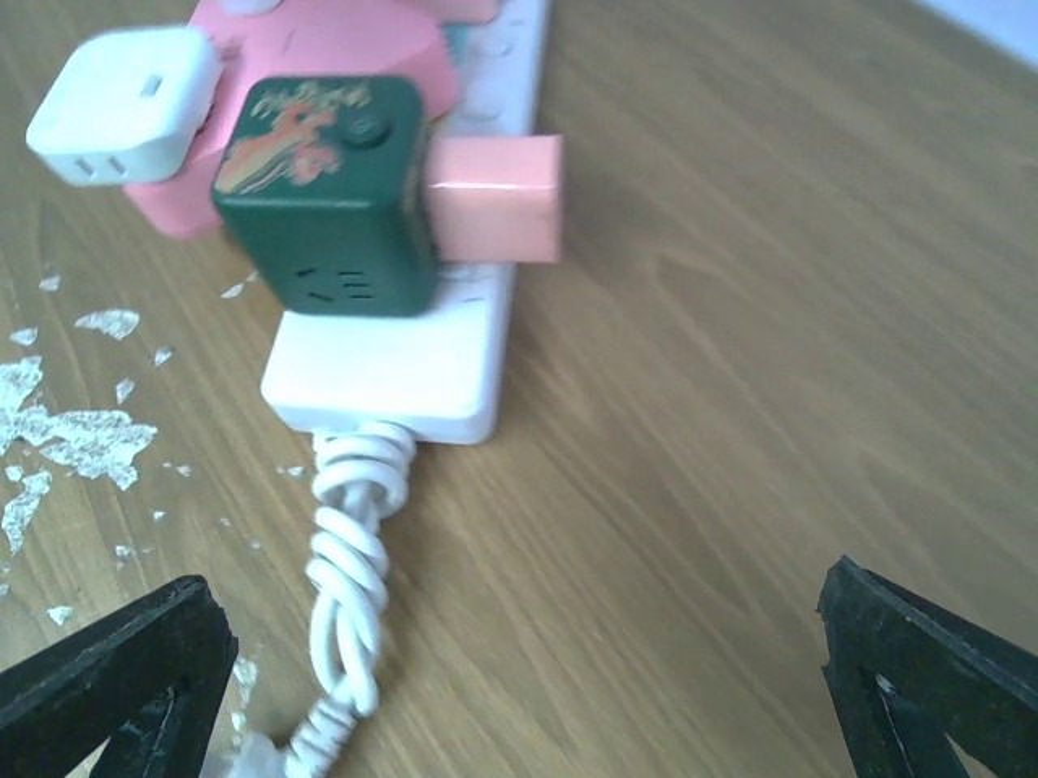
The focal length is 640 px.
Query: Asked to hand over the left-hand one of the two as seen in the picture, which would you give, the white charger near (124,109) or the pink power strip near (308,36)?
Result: The white charger
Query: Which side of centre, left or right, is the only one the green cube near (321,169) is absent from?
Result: Right
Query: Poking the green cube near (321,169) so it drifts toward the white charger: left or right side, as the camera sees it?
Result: Right
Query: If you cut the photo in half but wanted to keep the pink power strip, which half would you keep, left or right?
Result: Left
